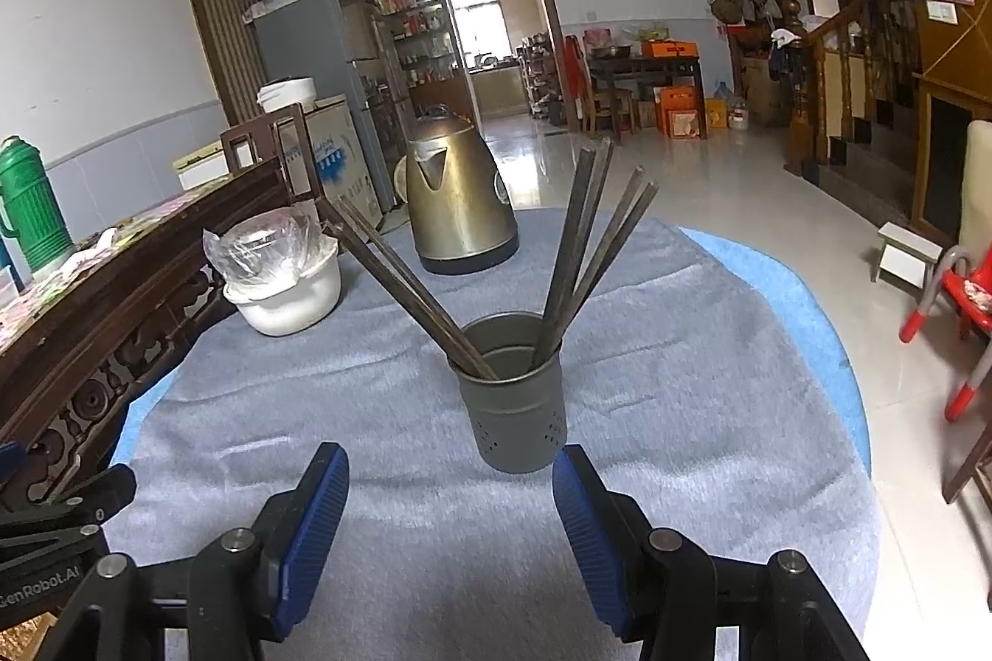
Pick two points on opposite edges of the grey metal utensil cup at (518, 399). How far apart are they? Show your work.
True size ≈ 12.3 cm
Edges: (492, 315), (540, 468)
Apparent size = √((540 − 492)² + (468 − 315)²) = 160 px
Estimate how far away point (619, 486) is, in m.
0.294
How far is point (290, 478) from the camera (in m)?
0.380
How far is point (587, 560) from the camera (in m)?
0.096
